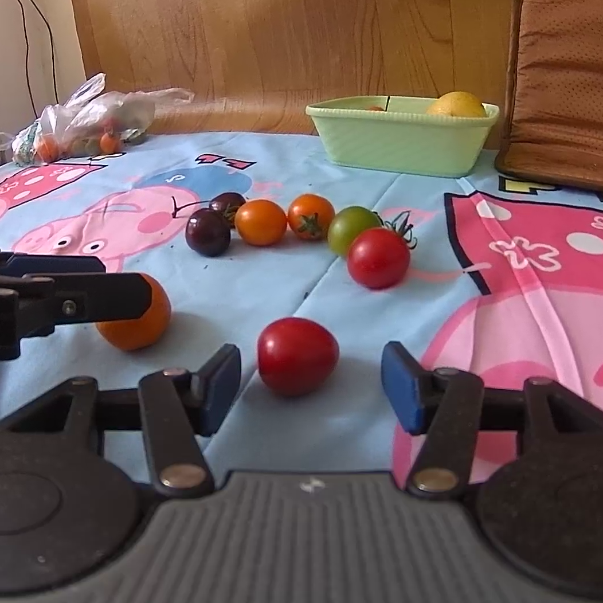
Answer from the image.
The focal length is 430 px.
Q1. Reading this photo left to right like a line of text, which comes first, the yellow fruit at (x=454, y=103) or the red tomato at (x=298, y=354)?
A1. The red tomato

Q2. If the rule is 'grab the red tomato at (x=298, y=354) unless it is closer to the camera than the yellow fruit at (x=454, y=103)', should the red tomato at (x=298, y=354) be grabbed?
A2. No

Q3. After exchanging the two side halves of this picture, would the left half contain the ribbed pale green plastic basket at (x=400, y=139)?
A3. Yes

Q4. In standard image coordinates, is the x value of the ribbed pale green plastic basket at (x=400, y=139) greater than half the image width?
A4. Yes

Q5. If you scanned the image starting at its right edge, which would you reach last, the red tomato at (x=298, y=354) or the yellow fruit at (x=454, y=103)?
A5. The red tomato

